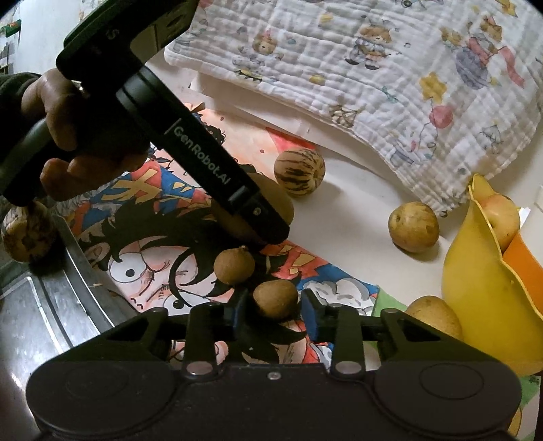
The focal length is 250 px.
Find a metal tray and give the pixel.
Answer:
[51, 305]

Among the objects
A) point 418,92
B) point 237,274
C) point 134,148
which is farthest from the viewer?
point 418,92

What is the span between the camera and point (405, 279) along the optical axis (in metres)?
0.217

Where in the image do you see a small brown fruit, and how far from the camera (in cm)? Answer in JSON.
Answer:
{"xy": [276, 299], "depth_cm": 15.1}

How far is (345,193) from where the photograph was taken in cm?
29.5

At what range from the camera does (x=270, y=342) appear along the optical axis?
15.2cm

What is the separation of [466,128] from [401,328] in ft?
0.737

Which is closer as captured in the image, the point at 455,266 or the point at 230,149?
the point at 455,266

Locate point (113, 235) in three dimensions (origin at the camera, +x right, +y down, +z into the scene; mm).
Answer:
(-133, 2, 179)

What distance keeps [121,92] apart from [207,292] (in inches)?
5.21

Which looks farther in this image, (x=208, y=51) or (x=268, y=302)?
(x=208, y=51)

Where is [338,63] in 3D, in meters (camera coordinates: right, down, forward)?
(0.069, -0.182, 0.221)

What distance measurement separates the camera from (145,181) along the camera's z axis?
0.230m

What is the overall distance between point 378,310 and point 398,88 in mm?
211

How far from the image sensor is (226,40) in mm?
239

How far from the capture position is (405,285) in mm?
212

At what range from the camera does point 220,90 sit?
31.3 centimetres

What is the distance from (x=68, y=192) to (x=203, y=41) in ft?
0.792

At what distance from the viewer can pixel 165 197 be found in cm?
22.4
